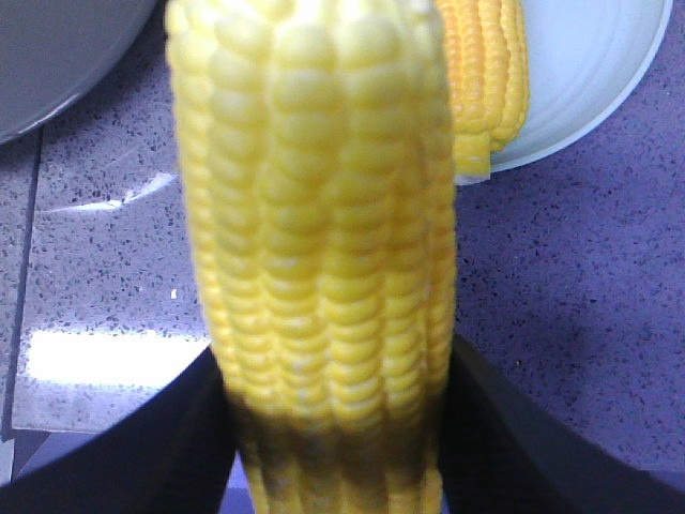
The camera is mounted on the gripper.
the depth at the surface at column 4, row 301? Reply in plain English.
Looking through the camera, the surface at column 4, row 301 is about 243 mm away.
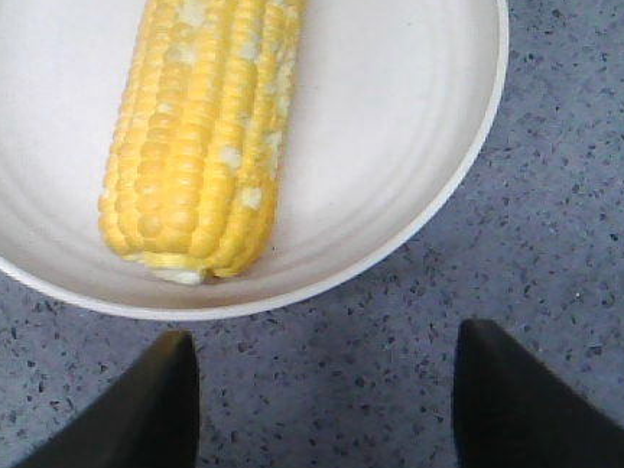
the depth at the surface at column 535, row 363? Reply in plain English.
Looking through the camera, the surface at column 535, row 363 is about 102 mm away.
